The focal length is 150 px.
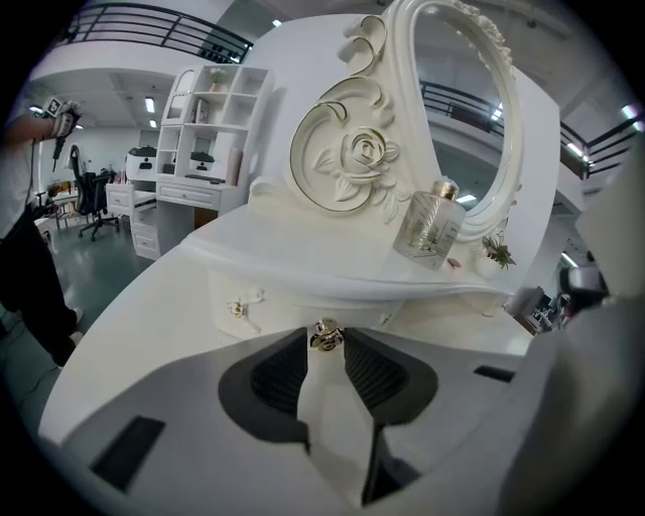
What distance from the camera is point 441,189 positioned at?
0.445 feet

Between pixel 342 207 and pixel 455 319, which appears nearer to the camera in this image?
pixel 342 207

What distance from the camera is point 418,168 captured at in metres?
0.182

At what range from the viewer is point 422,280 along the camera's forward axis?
4.67 inches

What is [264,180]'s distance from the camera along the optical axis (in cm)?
16.2

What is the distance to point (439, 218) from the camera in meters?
0.131

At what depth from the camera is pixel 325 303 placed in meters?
0.103

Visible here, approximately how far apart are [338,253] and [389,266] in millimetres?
47

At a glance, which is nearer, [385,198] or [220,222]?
[220,222]

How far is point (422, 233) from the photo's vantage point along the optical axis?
14.4cm

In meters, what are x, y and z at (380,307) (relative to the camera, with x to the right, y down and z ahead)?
(0.044, 0.041, 0.111)

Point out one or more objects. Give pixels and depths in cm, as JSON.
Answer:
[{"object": "gold drawer knob", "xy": [326, 334], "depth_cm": 10.0}]

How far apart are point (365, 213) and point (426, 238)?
0.093 metres

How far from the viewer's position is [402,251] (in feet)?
0.525

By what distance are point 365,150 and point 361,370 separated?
20.5cm

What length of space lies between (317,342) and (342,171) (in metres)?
0.177

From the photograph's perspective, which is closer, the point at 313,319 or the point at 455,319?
the point at 313,319

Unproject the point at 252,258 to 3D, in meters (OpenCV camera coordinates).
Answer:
(-0.037, 0.002, 0.073)
